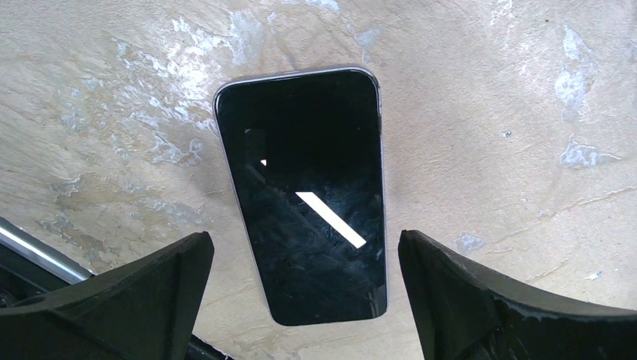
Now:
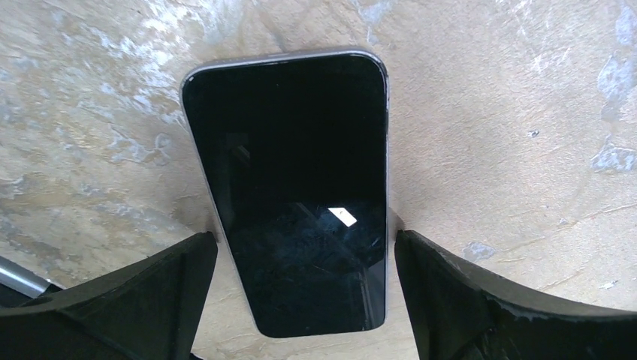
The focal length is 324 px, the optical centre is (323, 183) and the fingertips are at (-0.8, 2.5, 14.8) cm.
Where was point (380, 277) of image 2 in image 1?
[381, 266]
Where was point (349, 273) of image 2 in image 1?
[353, 261]
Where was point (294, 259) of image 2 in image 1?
[304, 248]
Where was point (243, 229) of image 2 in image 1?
[261, 220]
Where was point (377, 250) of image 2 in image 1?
[377, 239]
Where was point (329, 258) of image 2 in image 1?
[335, 246]
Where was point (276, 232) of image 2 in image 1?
[289, 222]
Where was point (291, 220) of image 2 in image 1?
[301, 212]
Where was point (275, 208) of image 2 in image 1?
[288, 200]
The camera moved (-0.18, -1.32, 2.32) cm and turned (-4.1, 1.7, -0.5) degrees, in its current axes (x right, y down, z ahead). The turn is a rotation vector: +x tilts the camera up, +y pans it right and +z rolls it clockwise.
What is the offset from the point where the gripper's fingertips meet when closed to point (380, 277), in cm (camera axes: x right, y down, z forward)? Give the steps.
In image 1: (381, 266)
Lens distortion: small
Corrected for the turn = (381, 266) rotated by (4.1, -1.7, 0.5) degrees = (370, 242)
Shift in y = 242 - 277 = -35 px
Pixels from centre = 242 - 183 = 59 px
Depth = (focal length * move down - pixels from centre * move ahead) / shift = (324 * (-1.32) - 59 * 2.32) / (-35) = (-427.68 - 136.88) / (-35) = -564.56 / (-35) = 16.1 cm
Right of the camera = (x - centre x) * depth / focal length = (380 - 323) * 16.1 / 324 = 2.8 cm
Down from the camera = (y - centre y) * depth / focal length = (277 - 183) * 16.1 / 324 = 4.7 cm
From the fingertips = (right, down, depth) - fingertips = (2.8, 4.7, 16.1) - (-0.8, 2.5, 14.8) = (3.6, 2.2, 1.3) cm
Between the fingers? no
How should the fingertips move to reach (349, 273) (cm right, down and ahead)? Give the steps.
In image 1: (353, 261)
Lens distortion: small
Corrected for the turn = (353, 261) rotated by (4.1, -1.7, 0.5) degrees = (342, 237)
Shift in y = 237 - 273 = -36 px
Pixels from centre = 237 - 183 = 54 px
Depth = (focal length * move down - pixels from centre * move ahead) / shift = (324 * (-1.32) - 54 * 2.32) / (-36) = (-427.68 - 125.28) / (-36) = -552.96 / (-36) = 15.4 cm
Right of the camera = (x - centre x) * depth / focal length = (349 - 323) * 15.4 / 324 = 1.2 cm
Down from the camera = (y - centre y) * depth / focal length = (273 - 183) * 15.4 / 324 = 4.3 cm
From the fingertips = (right, down, depth) - fingertips = (1.2, 4.3, 15.4) - (-0.8, 2.5, 14.8) = (2.0, 1.8, 0.6) cm
Between the fingers? maybe
